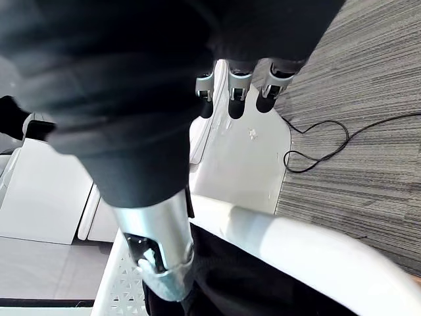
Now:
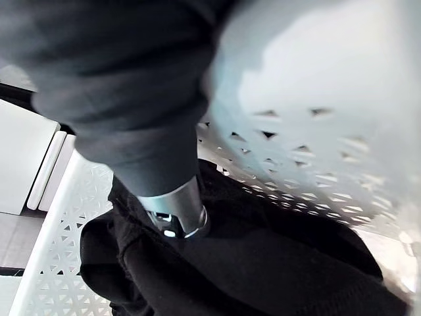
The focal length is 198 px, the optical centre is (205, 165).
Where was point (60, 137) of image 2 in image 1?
hidden
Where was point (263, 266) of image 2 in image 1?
out of view
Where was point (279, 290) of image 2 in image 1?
out of view
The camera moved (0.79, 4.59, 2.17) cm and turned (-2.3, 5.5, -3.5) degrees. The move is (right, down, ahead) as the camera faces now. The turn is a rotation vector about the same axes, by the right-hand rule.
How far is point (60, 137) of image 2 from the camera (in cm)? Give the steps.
Match in image 1: hidden, so can't triangulate
Estimated depth ≈ 42.5 cm
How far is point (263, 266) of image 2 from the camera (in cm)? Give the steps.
Match in image 1: out of view, so can't triangulate
Estimated depth ≈ 8.9 cm
